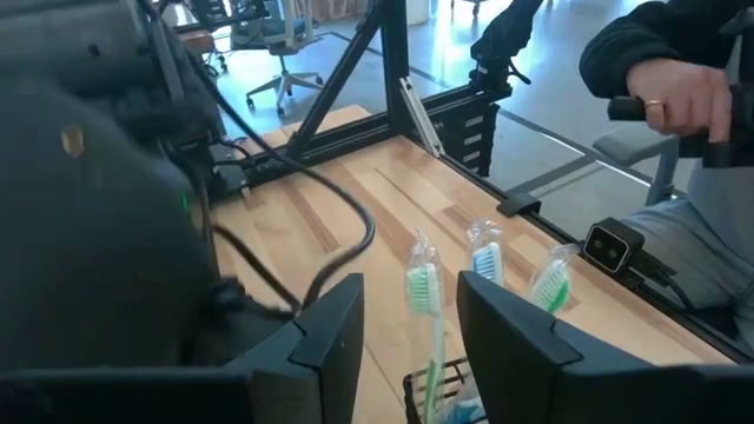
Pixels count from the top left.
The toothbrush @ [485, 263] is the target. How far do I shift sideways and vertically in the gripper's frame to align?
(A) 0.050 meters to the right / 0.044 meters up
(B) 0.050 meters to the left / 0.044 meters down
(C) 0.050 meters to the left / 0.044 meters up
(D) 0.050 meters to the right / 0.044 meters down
D
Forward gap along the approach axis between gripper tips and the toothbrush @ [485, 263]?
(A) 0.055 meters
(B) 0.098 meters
B
